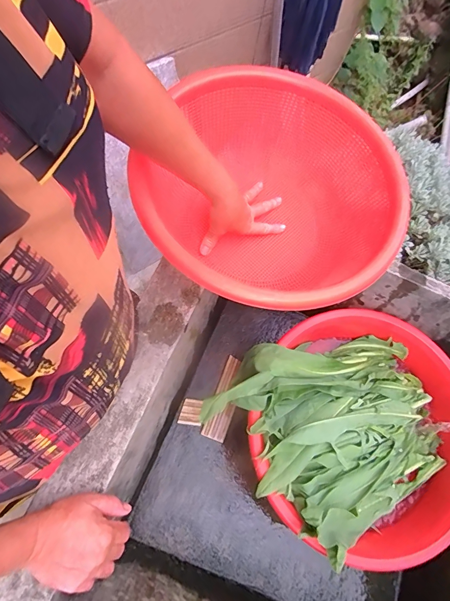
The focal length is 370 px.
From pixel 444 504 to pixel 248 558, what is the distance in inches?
13.91

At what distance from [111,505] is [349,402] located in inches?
17.24

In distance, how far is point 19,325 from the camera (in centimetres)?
21.5

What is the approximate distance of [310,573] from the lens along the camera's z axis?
648 millimetres

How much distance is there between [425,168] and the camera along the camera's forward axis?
102.2 centimetres

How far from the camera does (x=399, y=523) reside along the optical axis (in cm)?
64.0

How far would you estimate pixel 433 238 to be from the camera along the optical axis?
0.919 m

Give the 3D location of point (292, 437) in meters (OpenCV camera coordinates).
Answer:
(0.109, 0.220, 0.589)

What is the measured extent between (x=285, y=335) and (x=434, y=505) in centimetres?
38.9

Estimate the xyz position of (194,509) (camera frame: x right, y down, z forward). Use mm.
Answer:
(-55, 375, 658)

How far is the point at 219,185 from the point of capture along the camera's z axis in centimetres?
47.9

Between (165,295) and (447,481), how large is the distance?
59.8 centimetres

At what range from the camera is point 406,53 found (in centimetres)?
217.8

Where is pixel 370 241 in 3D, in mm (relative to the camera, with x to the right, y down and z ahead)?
(232, -93, 583)

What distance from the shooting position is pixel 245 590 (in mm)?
614

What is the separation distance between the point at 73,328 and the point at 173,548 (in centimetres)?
54.9

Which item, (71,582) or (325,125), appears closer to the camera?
(71,582)

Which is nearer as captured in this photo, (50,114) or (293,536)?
(50,114)

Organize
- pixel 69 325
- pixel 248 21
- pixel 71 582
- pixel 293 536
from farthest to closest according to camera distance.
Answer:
pixel 248 21 → pixel 293 536 → pixel 71 582 → pixel 69 325

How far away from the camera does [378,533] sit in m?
0.622

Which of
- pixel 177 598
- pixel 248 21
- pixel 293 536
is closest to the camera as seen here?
pixel 177 598

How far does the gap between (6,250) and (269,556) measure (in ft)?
2.271

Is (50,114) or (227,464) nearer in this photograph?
(50,114)
